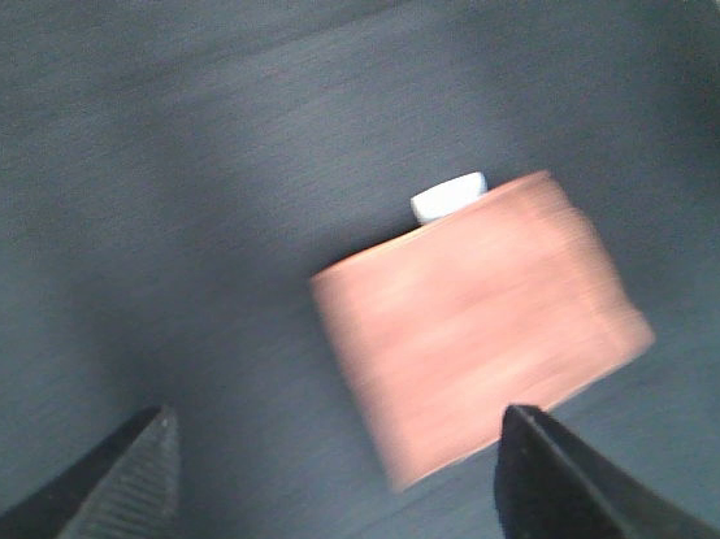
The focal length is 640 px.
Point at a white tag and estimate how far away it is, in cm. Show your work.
Position in the image: (454, 194)
Opposite edges: (413, 211), (485, 181)
Size in the image = sqrt((485 - 413)**2 + (211 - 181)**2) = 78 px
Physical size ~ 5.4 cm
Distance from the camera = focal length * physical size / size in the image = 640 * 5.4 / 78 = 44.3 cm
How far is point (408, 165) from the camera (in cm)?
41.9
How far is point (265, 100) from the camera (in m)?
0.408
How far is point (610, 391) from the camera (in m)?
0.420
